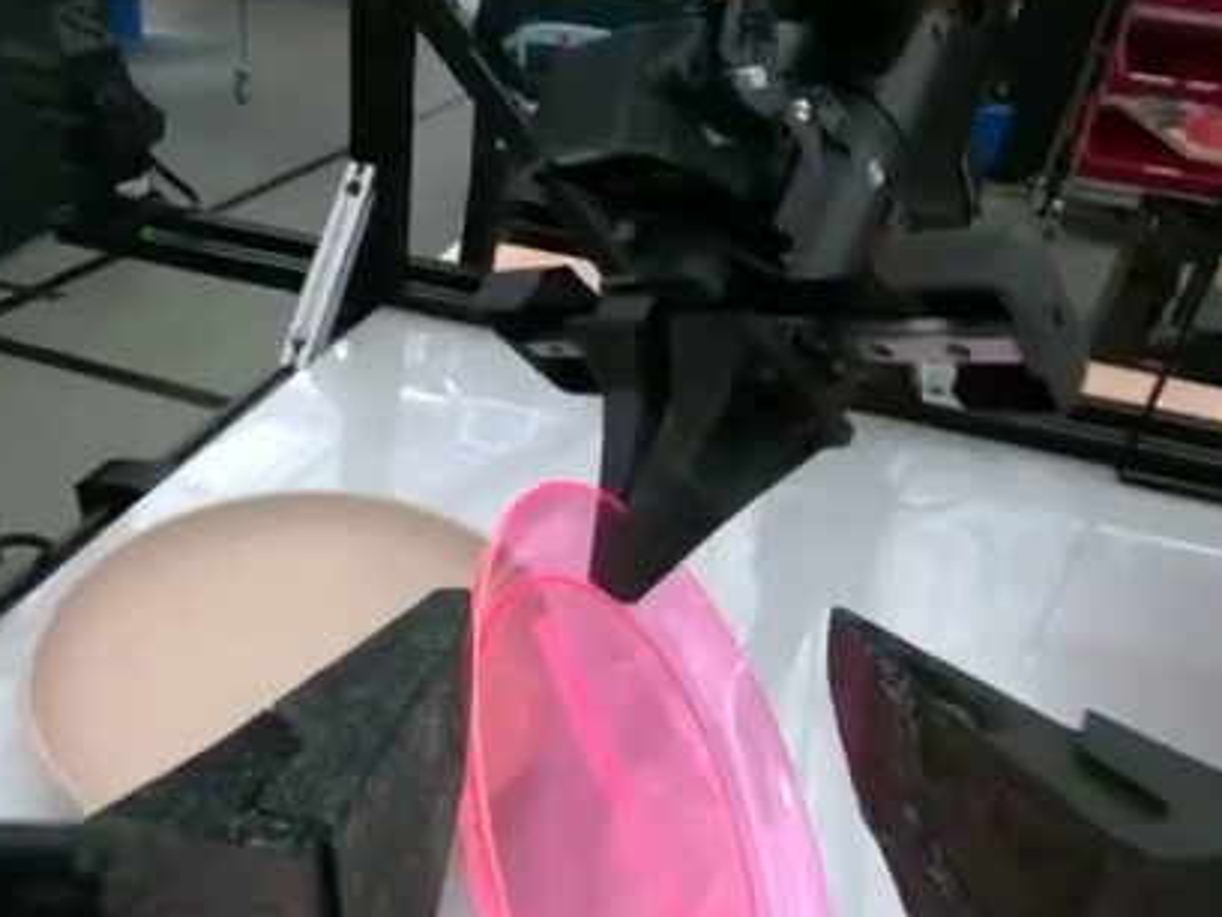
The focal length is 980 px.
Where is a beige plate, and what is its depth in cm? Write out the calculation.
Position in the image: (217, 612)
Endpoints: (33, 728), (394, 503)
Span in pixels = sqrt((394 - 33)^2 + (728 - 503)^2) = 425 px
Physical span: about 17.5 cm
Distance = focal length * physical span / span in pixels = 980 * 17.5 / 425 = 40.4 cm
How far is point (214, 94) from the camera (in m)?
4.04
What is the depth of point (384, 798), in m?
0.07
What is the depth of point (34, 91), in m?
0.70
